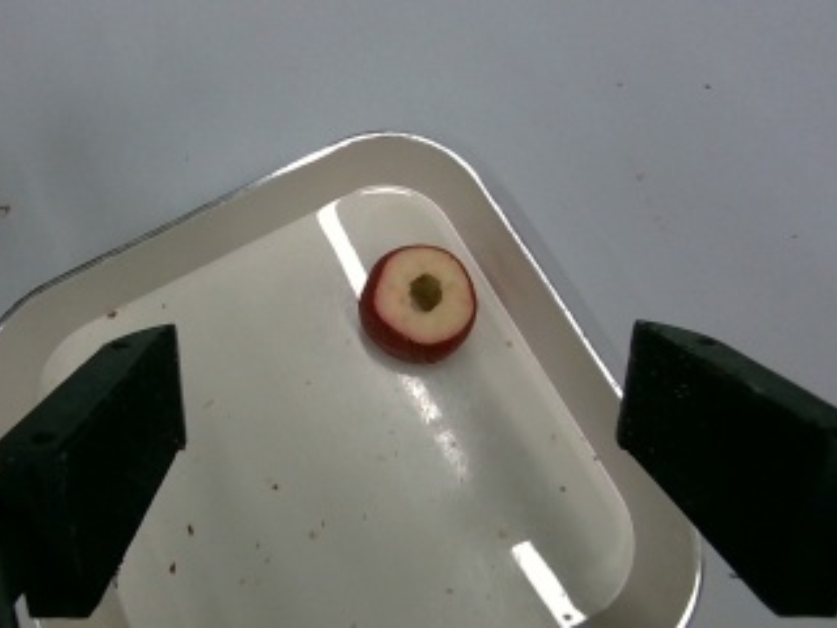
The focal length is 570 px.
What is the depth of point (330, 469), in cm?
15.4
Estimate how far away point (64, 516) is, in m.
0.061
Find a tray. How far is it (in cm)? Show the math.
Pixel: (393, 493)
Edges: (119, 577), (587, 343)
Apparent size = sqrt((587 - 119)^2 + (577 - 343)^2) = 523 px
Real size ≈ 13.6 cm
Distance from the camera = focal length * real size / apparent size = 570 * 13.6 / 523 = 14.8 cm
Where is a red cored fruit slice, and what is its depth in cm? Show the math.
Pixel: (417, 302)
Edges: (393, 355), (444, 252)
Apparent size = sqrt((444 - 393)^2 + (355 - 252)^2) = 115 px
Real size ≈ 3.0 cm
Distance from the camera = focal length * real size / apparent size = 570 * 3.0 / 115 = 14.9 cm
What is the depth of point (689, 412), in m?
0.079
